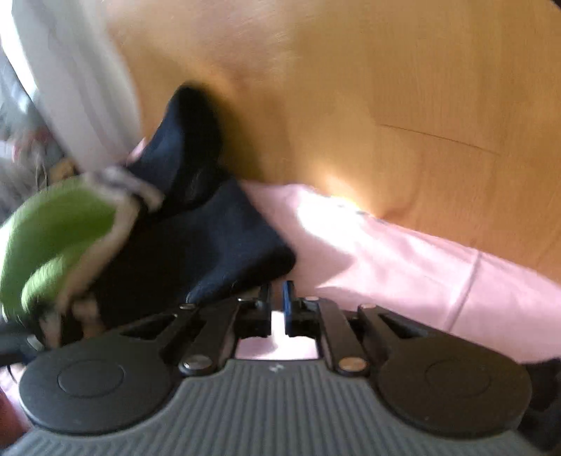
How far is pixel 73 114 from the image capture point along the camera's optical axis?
460mm

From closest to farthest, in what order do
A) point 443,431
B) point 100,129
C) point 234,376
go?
point 443,431 < point 234,376 < point 100,129

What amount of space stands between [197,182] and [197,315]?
0.20m

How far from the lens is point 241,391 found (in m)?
0.05

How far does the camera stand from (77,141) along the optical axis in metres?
0.50

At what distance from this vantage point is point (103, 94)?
18.63 inches

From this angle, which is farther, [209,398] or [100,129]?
[100,129]

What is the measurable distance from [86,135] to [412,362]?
2.556ft

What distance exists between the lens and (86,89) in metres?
0.45

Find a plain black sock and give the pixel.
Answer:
(196, 245)

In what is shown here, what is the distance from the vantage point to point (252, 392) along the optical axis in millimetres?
51

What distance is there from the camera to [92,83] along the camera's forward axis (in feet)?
1.48

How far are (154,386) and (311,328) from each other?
0.06 m

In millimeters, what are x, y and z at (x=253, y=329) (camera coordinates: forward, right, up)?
(92, -11, -35)

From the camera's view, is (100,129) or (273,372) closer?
(273,372)

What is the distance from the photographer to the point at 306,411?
0.148ft

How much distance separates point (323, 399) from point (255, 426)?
0.02m

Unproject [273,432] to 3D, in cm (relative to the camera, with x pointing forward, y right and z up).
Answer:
(4.1, -0.2, -3.9)
